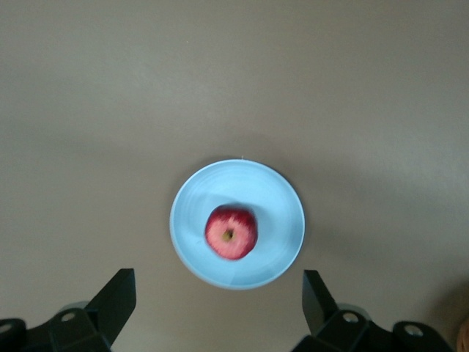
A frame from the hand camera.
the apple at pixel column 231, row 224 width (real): 2.6 in
